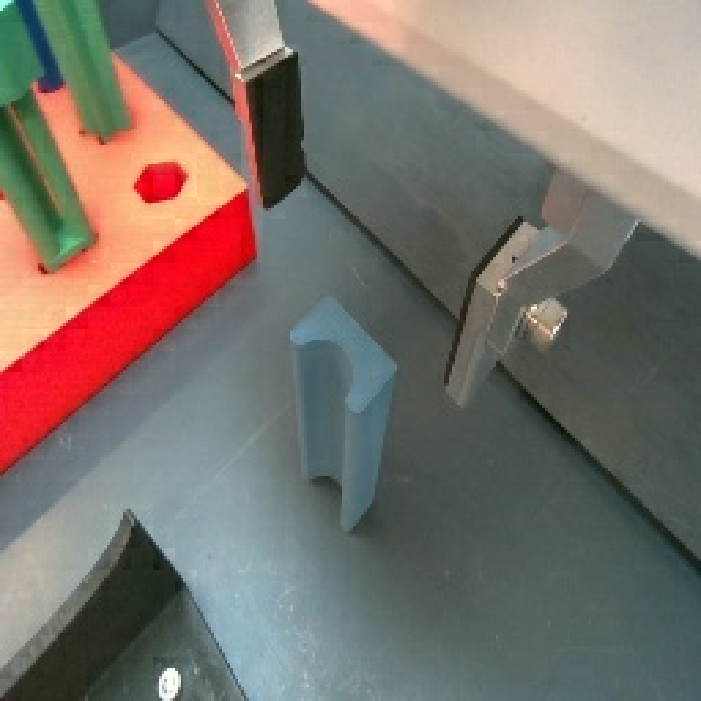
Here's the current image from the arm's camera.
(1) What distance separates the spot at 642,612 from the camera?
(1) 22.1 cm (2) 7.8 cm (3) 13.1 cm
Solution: 1
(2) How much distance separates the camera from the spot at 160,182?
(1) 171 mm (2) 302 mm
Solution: 2
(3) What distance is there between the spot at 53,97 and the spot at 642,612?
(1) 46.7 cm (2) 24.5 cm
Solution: 1
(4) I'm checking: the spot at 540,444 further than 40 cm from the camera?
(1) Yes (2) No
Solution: 2
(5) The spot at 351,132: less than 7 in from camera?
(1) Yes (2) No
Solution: 2
